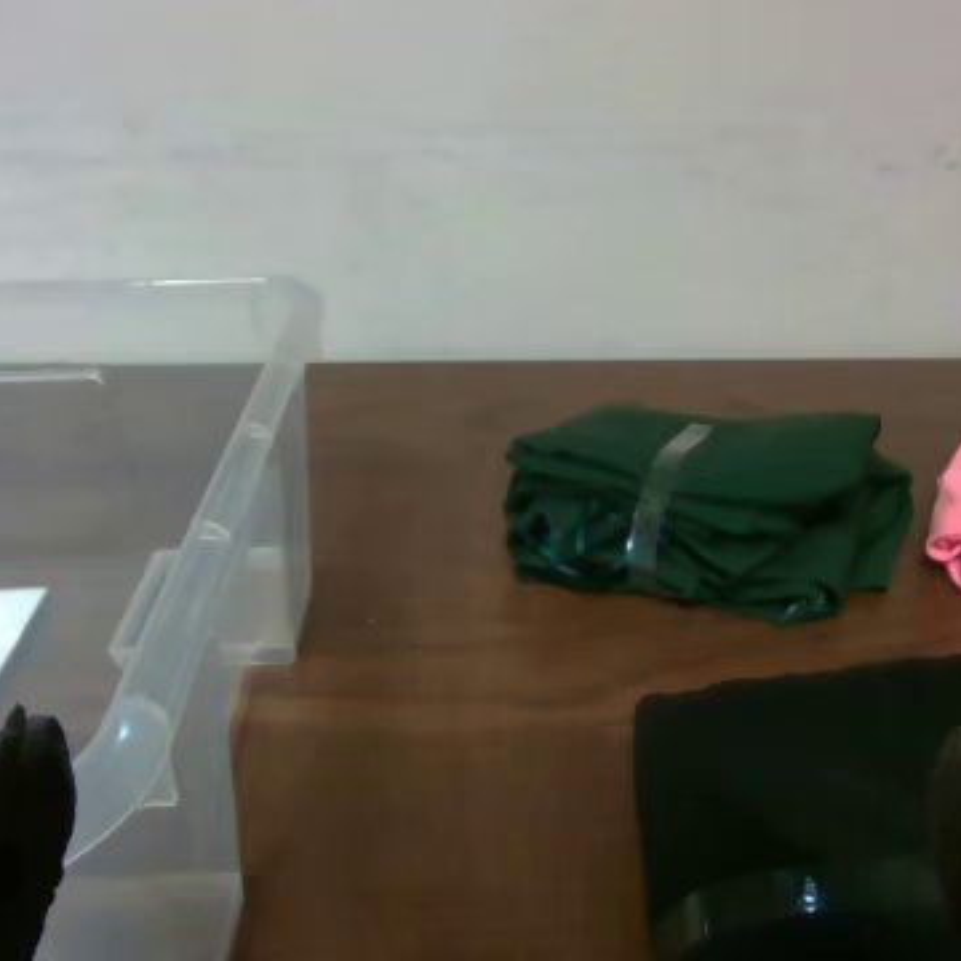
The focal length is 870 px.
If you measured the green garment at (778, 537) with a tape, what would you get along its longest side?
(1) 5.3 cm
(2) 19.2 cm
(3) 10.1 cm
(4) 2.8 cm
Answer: (2)
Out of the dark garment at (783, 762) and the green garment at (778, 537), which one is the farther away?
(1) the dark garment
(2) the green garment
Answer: (2)
